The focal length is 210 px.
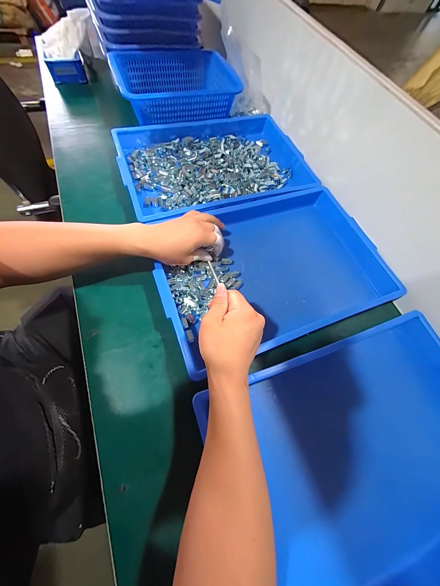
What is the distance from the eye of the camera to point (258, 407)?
12.70 inches

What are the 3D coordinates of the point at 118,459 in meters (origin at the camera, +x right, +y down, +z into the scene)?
(-0.137, 0.225, 0.284)

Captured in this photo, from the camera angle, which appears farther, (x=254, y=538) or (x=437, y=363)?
(x=437, y=363)

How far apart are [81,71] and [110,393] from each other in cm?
88.1

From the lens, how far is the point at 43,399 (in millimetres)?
344

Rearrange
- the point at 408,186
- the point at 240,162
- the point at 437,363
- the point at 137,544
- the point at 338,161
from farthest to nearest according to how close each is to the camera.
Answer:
the point at 240,162 → the point at 338,161 → the point at 408,186 → the point at 437,363 → the point at 137,544

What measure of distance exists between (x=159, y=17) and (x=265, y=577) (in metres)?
0.999

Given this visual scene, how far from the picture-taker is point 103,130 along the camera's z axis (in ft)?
1.820

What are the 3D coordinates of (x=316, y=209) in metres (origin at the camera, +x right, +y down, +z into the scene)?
(0.231, -0.200, 0.507)

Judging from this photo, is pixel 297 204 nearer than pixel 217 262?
No

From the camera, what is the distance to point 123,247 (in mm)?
312

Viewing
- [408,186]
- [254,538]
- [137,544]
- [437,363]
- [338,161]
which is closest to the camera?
[254,538]

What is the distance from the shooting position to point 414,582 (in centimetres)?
24.5

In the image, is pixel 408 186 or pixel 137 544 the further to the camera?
pixel 408 186

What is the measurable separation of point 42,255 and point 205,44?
786 millimetres

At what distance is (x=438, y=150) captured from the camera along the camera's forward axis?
0.377 metres

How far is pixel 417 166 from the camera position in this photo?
40.6 cm

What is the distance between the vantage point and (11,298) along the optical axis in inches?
41.07

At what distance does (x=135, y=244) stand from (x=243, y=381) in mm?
241

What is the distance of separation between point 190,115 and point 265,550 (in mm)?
795

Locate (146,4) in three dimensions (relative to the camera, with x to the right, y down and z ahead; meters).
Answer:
(-0.171, -0.671, 0.491)

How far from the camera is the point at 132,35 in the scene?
0.537 m

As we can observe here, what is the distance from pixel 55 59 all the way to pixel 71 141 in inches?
11.60
